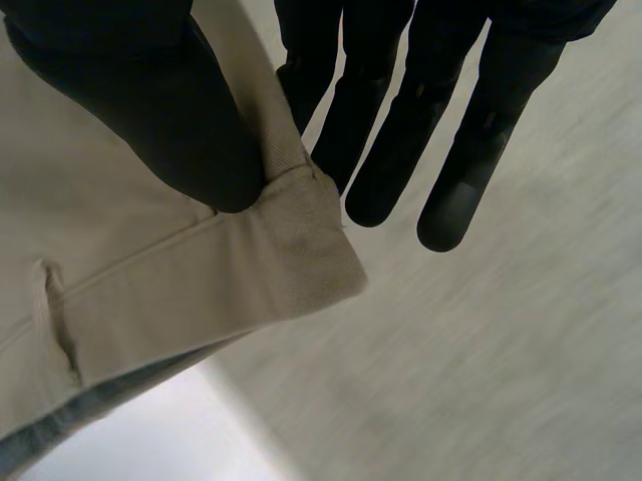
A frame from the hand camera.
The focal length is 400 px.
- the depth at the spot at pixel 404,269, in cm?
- The spot at pixel 404,269 sits about 59.0 centimeters away.
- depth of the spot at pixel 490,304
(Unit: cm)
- 57.8 centimeters, roughly.
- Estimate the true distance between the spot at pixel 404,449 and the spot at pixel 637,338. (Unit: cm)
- Around 37.0 centimeters.
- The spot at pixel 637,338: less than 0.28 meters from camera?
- no
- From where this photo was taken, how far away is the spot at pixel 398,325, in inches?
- Estimated at 23.4 inches.
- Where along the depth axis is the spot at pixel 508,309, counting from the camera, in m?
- Estimated at 0.575 meters.
